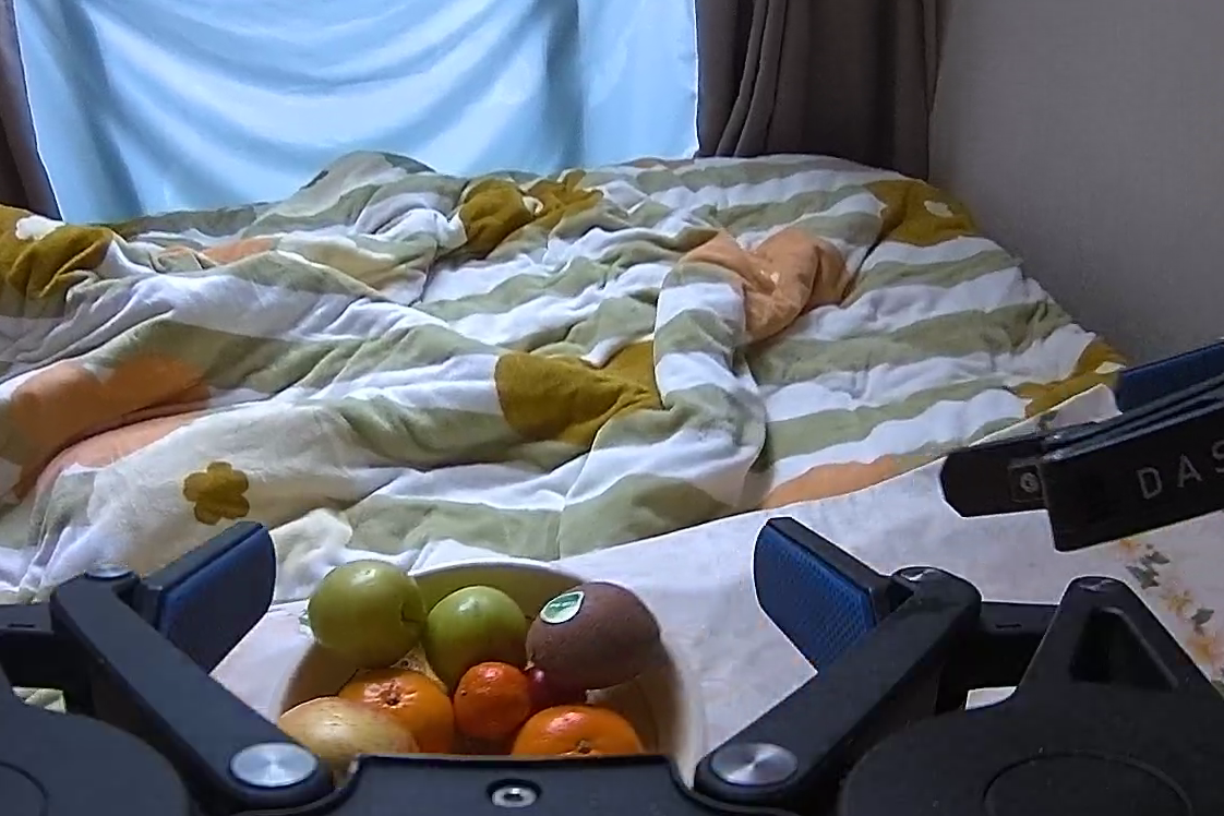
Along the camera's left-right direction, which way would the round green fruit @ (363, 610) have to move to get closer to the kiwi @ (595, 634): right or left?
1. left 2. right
2
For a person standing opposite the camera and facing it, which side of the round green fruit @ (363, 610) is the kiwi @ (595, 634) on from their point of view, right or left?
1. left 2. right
1
